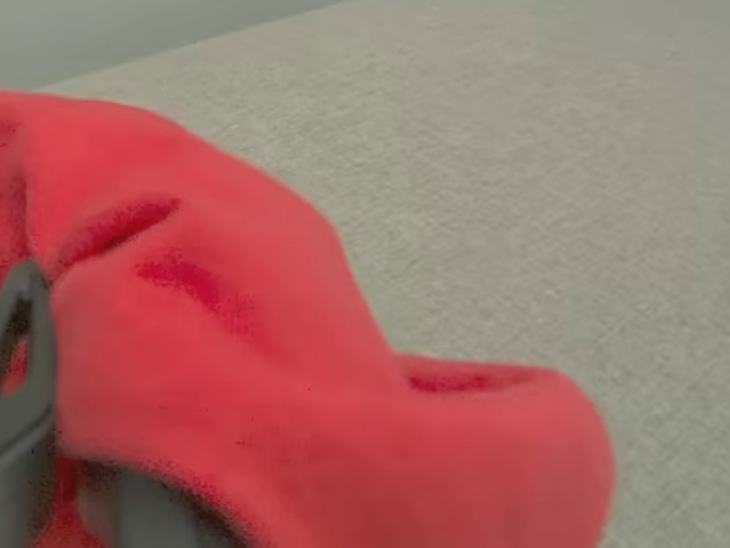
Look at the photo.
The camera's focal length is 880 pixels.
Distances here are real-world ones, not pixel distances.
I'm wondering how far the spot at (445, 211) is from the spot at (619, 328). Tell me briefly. Around 7.5 cm, point to point.
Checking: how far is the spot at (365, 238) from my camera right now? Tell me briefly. Depth: 34.3 cm.
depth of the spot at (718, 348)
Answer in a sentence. The camera is 34.7 cm from the spot at (718, 348).
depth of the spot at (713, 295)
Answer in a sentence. It's 37.1 cm away.
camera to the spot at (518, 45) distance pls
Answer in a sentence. Its depth is about 53.0 cm.
